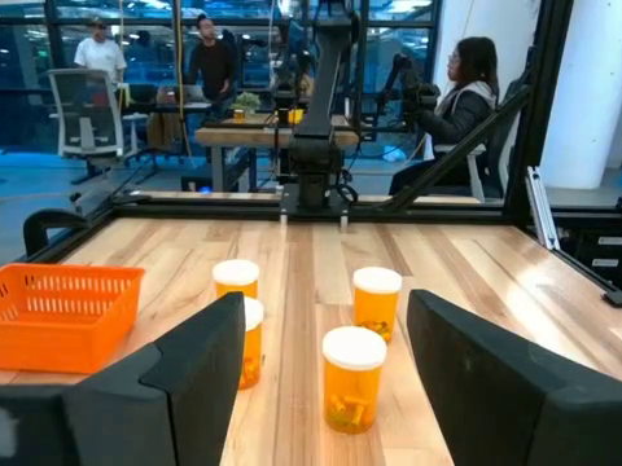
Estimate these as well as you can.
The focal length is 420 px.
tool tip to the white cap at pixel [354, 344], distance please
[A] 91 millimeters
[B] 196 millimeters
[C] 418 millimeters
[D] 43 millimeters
B
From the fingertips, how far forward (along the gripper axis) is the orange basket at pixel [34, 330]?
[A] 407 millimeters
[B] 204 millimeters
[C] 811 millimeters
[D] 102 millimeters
B
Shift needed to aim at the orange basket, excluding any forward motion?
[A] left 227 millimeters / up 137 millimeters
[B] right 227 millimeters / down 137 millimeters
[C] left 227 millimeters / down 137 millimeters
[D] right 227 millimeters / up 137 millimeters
C
